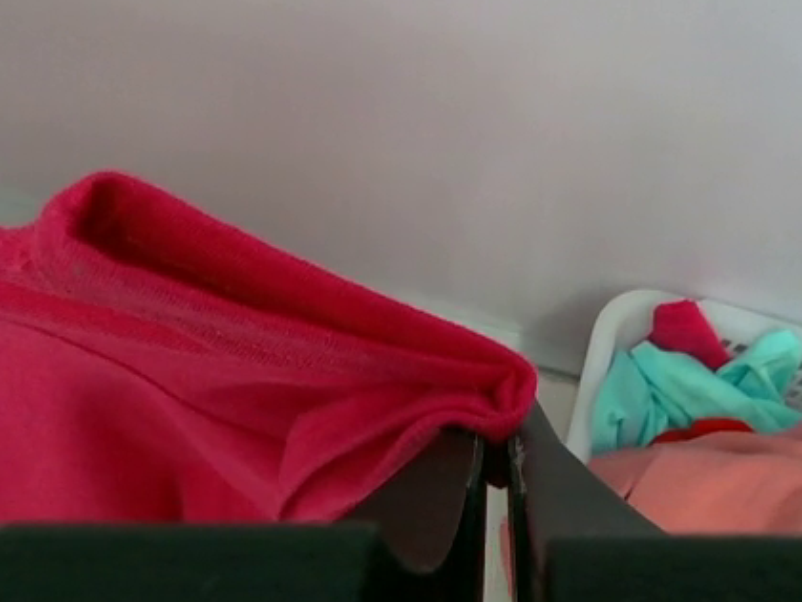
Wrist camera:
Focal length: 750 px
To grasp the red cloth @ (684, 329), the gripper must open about 2.9 cm.
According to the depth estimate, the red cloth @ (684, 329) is 44.5 cm from the camera.
